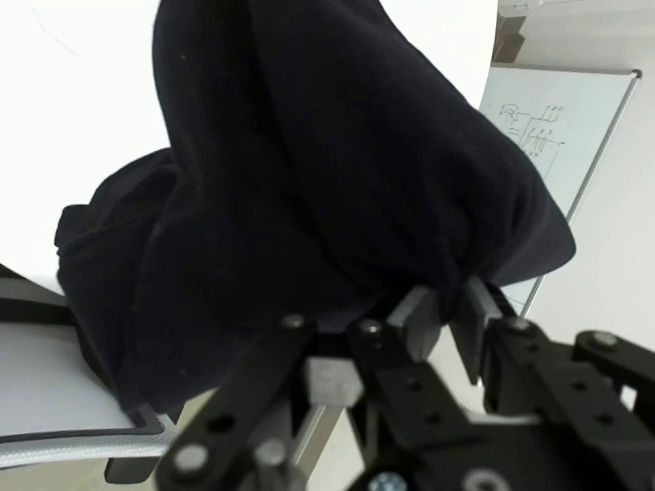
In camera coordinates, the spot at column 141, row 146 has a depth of 66.5 cm.
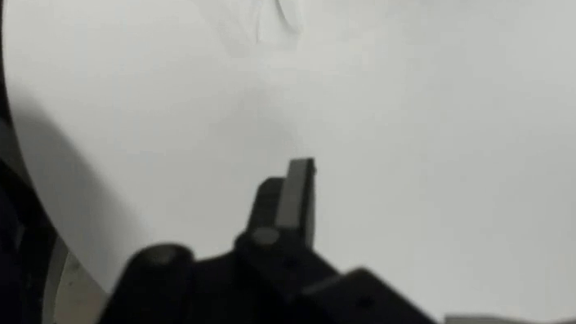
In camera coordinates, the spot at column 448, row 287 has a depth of 77.8 cm.
